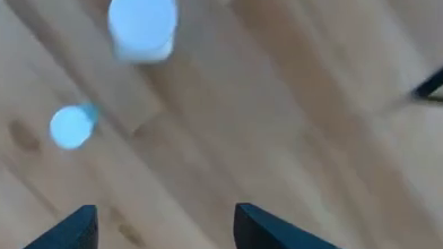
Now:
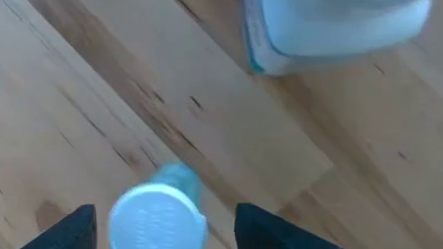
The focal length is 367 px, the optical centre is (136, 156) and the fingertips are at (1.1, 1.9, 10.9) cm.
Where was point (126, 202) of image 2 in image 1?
[58, 114]
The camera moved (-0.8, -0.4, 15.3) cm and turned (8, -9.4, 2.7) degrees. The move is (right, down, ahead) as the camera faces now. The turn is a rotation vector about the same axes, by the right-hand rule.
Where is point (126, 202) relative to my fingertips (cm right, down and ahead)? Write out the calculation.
Same point in image 1: (58, 114)
Lens distortion: small
Without the rotation = (58, 114) rotated by (-8, 9.4, -2.7) degrees = (119, 168)
Parallax in y = 168 - 202 = -34 px
Pixels from centre = 168 - 156 = 12 px
Depth = (focal length × move down - pixels from centre × move ahead) / parallax = (367 × (-0.4) - 12 × 15.3) / (-34) = (-146.8 - 183.6) / (-34) = -330.4 / (-34) = 9.7 cm
Right of the camera = (x - centre x) × depth / focal length = (126 - 136) × 9.7 / 367 = -0.3 cm
Down from the camera = (y - centre y) × depth / focal length = (202 - 156) × 9.7 / 367 = 1.2 cm
Offset = (right, down, depth) - fingertips = (-0.3, 1.2, 9.7) - (1.1, 1.9, 10.9) = (-1.4, -0.7, -1.2) cm
If I closed now, would that point be between the fingertips? maybe
